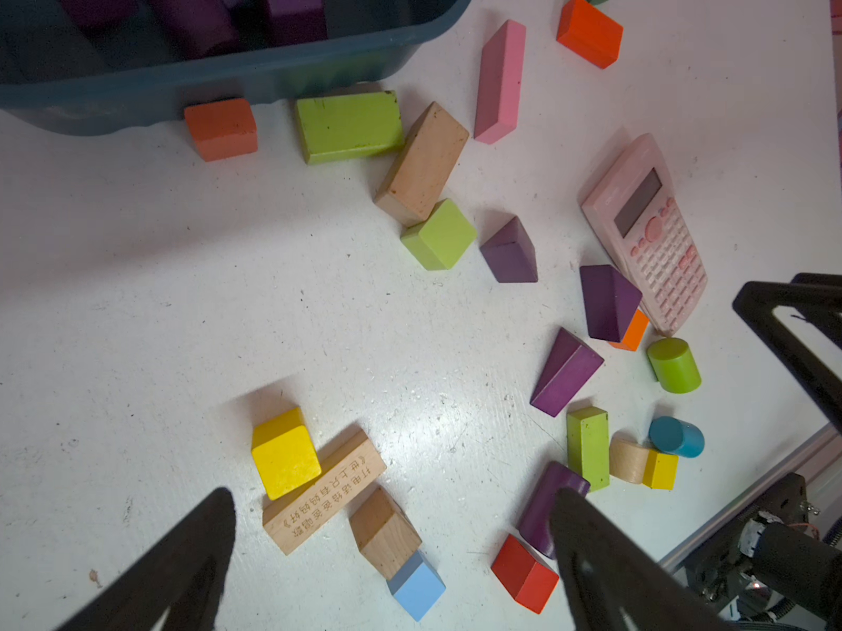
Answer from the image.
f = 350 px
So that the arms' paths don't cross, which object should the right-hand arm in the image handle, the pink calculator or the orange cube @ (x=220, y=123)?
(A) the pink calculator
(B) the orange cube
A
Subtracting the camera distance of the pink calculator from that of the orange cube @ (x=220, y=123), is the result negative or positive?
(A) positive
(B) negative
B
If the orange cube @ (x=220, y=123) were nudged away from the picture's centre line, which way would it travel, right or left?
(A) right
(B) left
B
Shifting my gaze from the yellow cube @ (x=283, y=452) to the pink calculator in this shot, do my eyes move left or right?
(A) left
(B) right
B
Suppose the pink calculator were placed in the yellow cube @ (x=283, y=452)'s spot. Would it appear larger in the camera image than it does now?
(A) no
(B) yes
B
